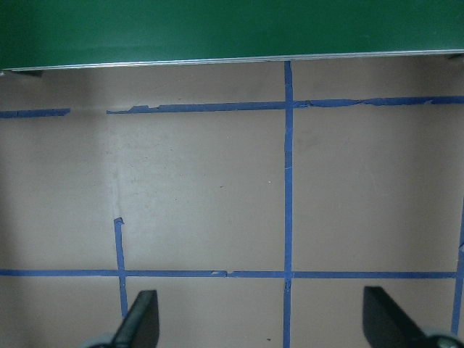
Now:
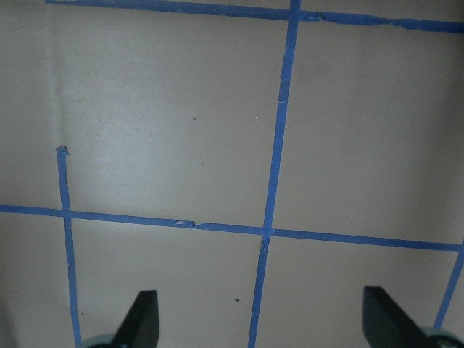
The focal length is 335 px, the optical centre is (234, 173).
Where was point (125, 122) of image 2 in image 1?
[167, 194]
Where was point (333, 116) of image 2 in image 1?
[329, 175]
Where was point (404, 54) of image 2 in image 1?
[376, 123]
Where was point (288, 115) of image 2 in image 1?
[293, 177]
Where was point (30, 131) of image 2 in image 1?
[94, 208]
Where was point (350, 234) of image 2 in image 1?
[359, 271]
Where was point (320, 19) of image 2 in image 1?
[308, 105]
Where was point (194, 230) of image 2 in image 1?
[227, 279]
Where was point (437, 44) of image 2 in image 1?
[401, 114]
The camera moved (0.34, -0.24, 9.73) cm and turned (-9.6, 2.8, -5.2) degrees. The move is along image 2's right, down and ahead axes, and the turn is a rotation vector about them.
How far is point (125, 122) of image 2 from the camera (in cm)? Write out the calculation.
Same point in image 1: (167, 194)
Lens distortion: small
Without the rotation = (167, 194) rotated by (9.6, -2.8, 5.2) degrees = (150, 131)
Parallax in x = 150 - 125 = 25 px
Pixels from centre = 150 - 234 = -84 px
Depth = (focal length · move right - pixels from centre · move ahead) / parallax = (335 · 0.34 - (-84) · 9.73) / 25 = (113.9 - (-817.32)) / 25 = 931.22 / 25 = 37.2 cm
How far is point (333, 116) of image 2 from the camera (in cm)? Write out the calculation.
Same point in image 1: (329, 175)
Lens distortion: small
Without the rotation = (329, 175) rotated by (9.6, -2.8, 5.2) degrees = (314, 127)
Parallax in x = 314 - 333 = -19 px
Pixels from centre = 314 - 234 = 80 px
Depth = (focal length · move right - pixels from centre · move ahead) / parallax = (335 · 0.34 - 80 · 9.73) / (-19) = (113.9 - 778.4) / (-19) = -664.5 / (-19) = 35.0 cm
